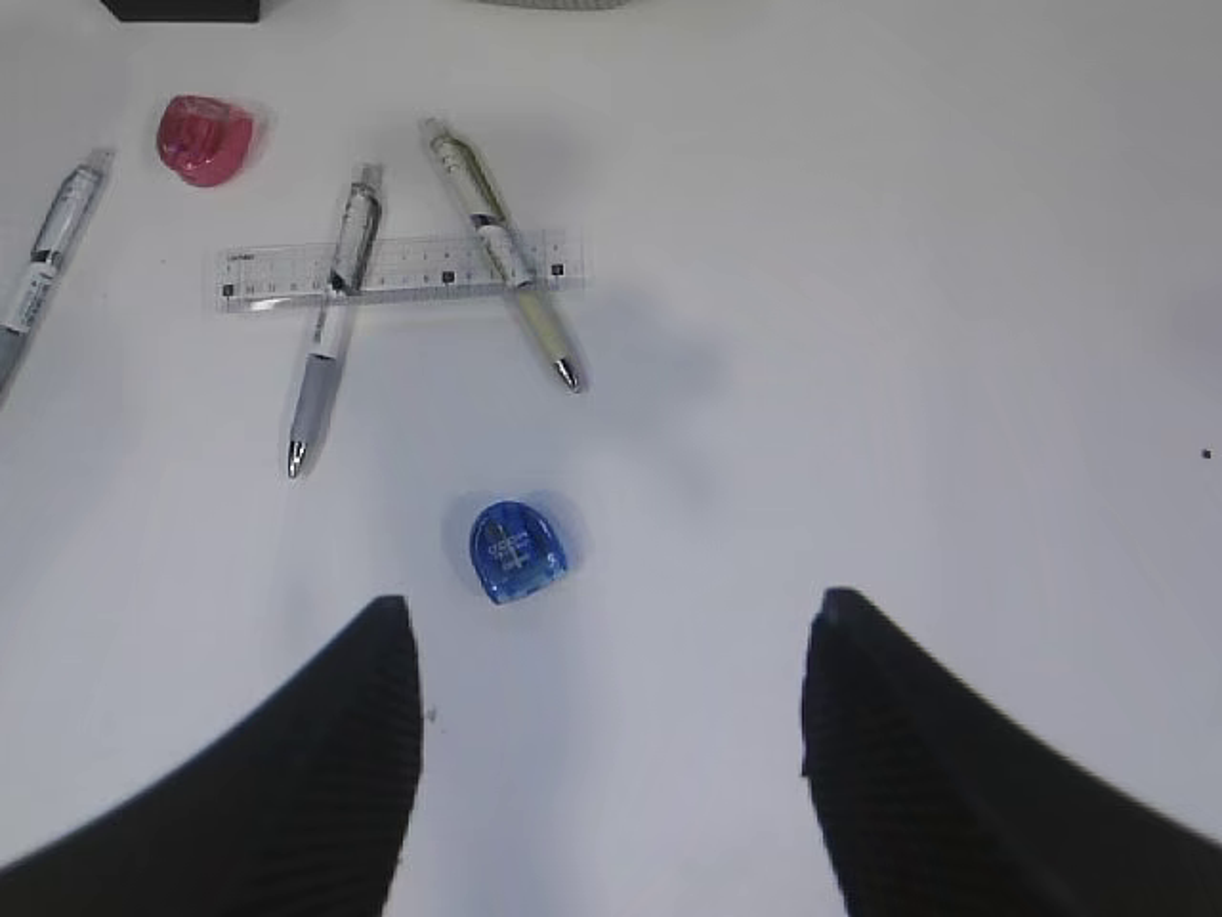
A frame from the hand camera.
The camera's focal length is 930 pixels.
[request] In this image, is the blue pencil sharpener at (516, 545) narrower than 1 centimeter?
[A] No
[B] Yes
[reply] A
